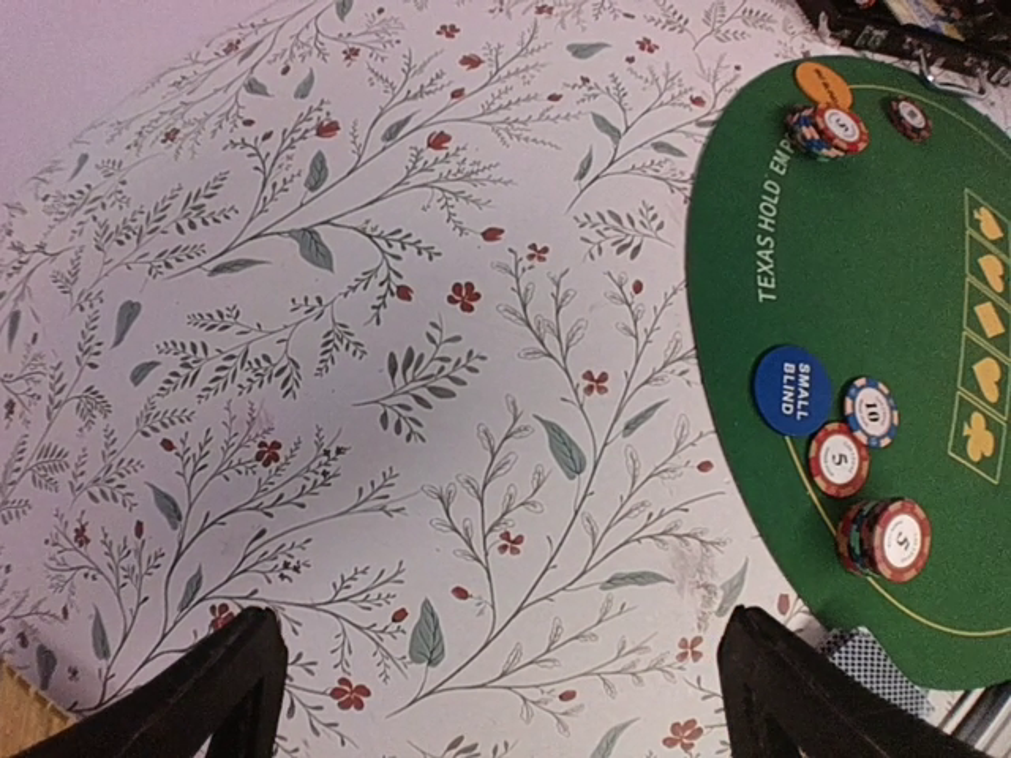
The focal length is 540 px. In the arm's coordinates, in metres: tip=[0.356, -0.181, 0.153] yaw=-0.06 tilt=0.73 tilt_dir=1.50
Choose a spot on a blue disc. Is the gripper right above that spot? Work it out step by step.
Blue disc: at (792, 387)
Where the gripper would land: (501, 574)
Gap right in the image ~ 0.151 m
Gap up in the image ~ 0.086 m
Image right, in the arm's axes = (cos(yaw), sin(yaw)) = (cos(-0.06), sin(-0.06)) = (0.998, -0.060)
Image up, in the arm's axes = (-sin(yaw), cos(yaw)) = (0.060, 0.998)
Move = gap right * image right + gap up * image up = 0.151 * (0.998, -0.060) + 0.086 * (0.060, 0.998) = (0.156, 0.077) m
New position = tip + move = (0.356, -0.181) + (0.156, 0.077) = (0.512, -0.104) m
Distance to move = sqrt(0.156**2 + 0.077**2) = 0.174 m
Lined up (within 0.02 m)? 0.174 >= 0.02, so no
